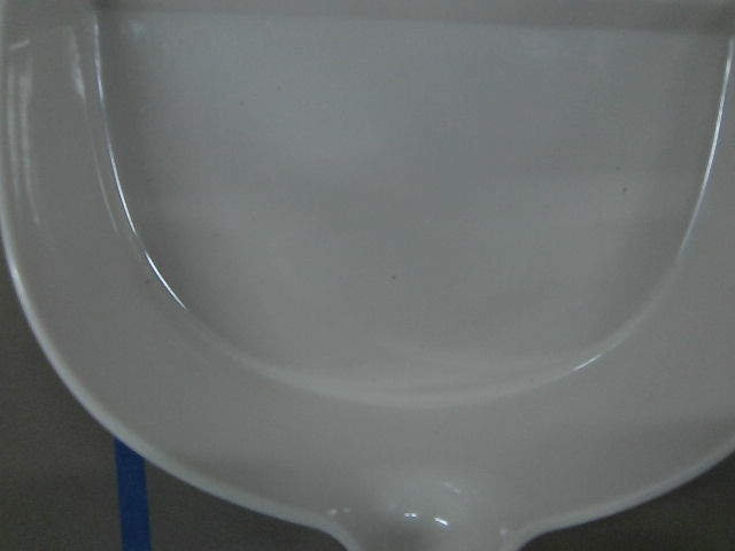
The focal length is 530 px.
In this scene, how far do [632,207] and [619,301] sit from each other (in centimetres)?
3.2

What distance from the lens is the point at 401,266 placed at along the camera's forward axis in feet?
0.590

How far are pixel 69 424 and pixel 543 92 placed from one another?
19.6 cm

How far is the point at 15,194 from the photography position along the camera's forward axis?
16.0 cm

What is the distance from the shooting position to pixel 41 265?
15.9 cm

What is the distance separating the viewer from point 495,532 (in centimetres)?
13.4

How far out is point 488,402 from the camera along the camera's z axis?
0.173 meters

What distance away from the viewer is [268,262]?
0.178 m

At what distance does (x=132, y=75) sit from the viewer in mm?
174

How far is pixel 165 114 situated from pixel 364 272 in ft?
0.273

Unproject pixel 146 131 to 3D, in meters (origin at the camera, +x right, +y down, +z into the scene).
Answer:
(-0.073, -0.048, 0.175)

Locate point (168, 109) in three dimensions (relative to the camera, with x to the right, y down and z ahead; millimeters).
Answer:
(-65, -55, 174)

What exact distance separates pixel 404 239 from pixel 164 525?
13.0 centimetres

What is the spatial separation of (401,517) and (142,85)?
6.03 inches

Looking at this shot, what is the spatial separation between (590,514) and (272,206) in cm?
13.1

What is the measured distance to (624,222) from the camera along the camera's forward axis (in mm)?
181

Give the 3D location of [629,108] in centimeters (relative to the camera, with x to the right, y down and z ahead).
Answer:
(8.7, -5.7, 17.7)

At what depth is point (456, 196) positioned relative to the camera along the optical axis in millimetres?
178
